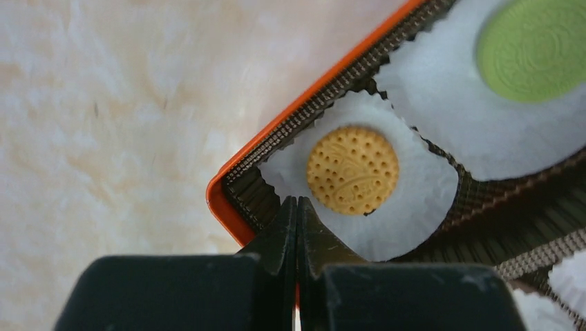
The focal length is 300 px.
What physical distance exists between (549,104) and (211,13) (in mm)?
174

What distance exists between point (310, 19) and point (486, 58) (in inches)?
3.31

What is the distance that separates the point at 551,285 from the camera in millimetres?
161

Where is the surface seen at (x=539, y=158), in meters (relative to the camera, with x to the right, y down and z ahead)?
(0.119, -0.003, 0.145)

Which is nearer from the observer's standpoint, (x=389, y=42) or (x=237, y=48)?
(x=389, y=42)

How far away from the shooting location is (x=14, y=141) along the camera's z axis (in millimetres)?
229

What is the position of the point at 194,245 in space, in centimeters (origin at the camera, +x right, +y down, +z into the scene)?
(-7.6, 5.9, 21.9)

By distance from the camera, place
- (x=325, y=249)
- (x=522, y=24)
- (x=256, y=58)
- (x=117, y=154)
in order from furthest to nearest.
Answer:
(x=117, y=154), (x=256, y=58), (x=522, y=24), (x=325, y=249)

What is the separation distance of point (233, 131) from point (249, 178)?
0.032 metres

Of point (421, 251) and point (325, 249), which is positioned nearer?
point (325, 249)

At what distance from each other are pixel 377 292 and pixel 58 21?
24.4 cm

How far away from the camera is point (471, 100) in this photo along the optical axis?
0.143 meters

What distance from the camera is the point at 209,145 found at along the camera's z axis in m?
0.188

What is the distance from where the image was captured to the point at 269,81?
0.165 meters

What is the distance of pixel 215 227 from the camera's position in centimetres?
20.8

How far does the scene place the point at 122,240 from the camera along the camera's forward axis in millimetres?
236

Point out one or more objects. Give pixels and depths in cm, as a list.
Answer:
- orange cookie [352, 169]: 16.1 cm

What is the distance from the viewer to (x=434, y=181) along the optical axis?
6.32 inches
